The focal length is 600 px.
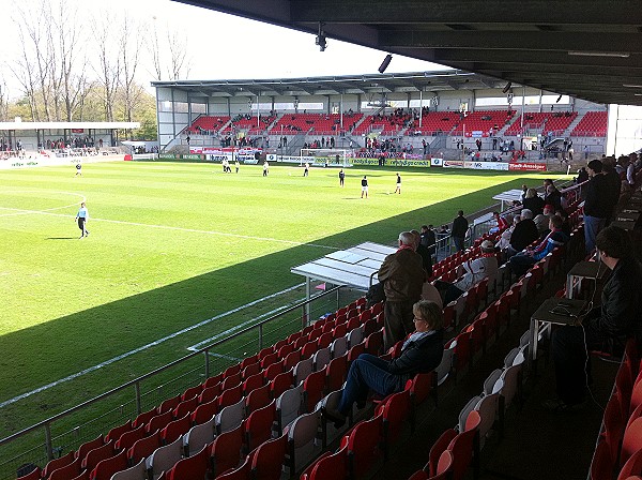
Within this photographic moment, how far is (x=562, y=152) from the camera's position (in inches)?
1946

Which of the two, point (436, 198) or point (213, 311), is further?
point (436, 198)

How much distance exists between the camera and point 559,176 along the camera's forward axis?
141ft

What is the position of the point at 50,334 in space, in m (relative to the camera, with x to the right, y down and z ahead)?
(-5.43, 1.90, 12.03)

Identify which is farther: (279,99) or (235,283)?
(279,99)

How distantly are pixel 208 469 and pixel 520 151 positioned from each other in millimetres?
50943

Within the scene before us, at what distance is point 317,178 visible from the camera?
43031 millimetres

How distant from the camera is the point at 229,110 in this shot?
254ft

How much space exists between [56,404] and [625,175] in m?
16.8

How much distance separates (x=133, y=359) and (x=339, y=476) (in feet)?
24.4

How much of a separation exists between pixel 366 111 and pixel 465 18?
6193 cm

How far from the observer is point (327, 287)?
13195 mm

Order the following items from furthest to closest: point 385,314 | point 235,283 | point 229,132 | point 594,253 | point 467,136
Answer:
1. point 229,132
2. point 467,136
3. point 235,283
4. point 594,253
5. point 385,314

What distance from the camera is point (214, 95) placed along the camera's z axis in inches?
3039

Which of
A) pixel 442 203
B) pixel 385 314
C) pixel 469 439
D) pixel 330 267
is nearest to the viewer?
pixel 469 439

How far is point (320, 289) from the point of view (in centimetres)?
1415

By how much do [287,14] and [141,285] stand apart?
9.56m

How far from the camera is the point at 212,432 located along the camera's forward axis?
19.1 ft

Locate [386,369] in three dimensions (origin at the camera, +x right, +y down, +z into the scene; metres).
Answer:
(0.61, 1.20, 5.56)

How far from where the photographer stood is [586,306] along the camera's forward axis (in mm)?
5520

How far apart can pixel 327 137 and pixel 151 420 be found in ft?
200

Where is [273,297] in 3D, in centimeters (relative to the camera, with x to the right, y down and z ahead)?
(-113, 136, 1427)

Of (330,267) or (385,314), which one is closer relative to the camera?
(385,314)
